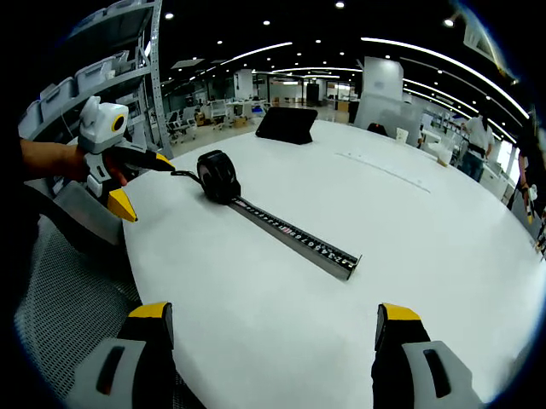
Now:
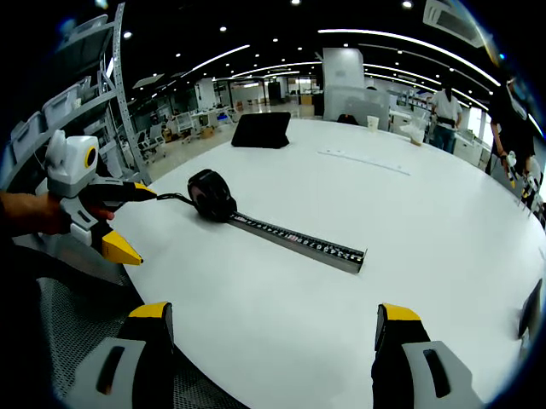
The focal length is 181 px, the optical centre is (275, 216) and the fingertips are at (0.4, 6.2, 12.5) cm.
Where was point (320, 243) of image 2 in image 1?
[313, 240]
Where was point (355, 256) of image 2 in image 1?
[347, 261]
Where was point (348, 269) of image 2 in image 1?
[337, 274]
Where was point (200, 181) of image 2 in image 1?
[208, 160]
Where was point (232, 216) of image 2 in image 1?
[234, 199]
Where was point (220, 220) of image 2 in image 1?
[222, 202]
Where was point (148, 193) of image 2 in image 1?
[166, 165]
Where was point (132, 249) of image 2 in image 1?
[132, 208]
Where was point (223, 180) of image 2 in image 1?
[230, 162]
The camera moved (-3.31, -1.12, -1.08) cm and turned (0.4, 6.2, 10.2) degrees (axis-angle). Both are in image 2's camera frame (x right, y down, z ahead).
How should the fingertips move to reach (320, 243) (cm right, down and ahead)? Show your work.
Same point in image 1: (313, 240)
Lens distortion: small
With the camera's turn undone = (313, 240) rotated by (-0.4, -6.2, -10.2) degrees = (297, 236)
Shift in x = 297 - 320 = -23 px
Pixels from centre = 297 - 275 = 22 px
Depth = (focal length · move right - pixels from centre · move ahead) / shift = (181 · (-3.31) - 22 · (-1.08)) / (-23) = (-599.11 - (-23.76)) / (-23) = -575.35 / (-23) = 25.0 cm
Right of the camera ≈ 6.4 cm
Down from the camera ≈ 3.8 cm
From the fingertips = (right, down, depth) - fingertips = (6.4, 3.8, 25.0) - (0.4, 6.2, 12.5) = (6.0, -2.4, 12.5) cm
Is that point where the fingertips would close? no
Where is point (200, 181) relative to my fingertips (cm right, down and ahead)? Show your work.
Same point in image 1: (208, 160)
Lens distortion: too large to triangulate
Depth ≈ 27.8 cm
Right of the camera ≈ -12.3 cm
Down from the camera ≈ -5.7 cm
From the fingertips = (right, down, depth) - fingertips = (-12.3, -5.7, 27.8) - (0.4, 6.2, 12.5) = (-12.7, -11.9, 15.3) cm
Is that point where the fingertips would close? no
